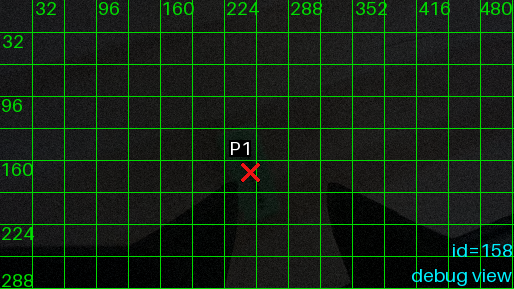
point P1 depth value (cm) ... 14
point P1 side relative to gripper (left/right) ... left
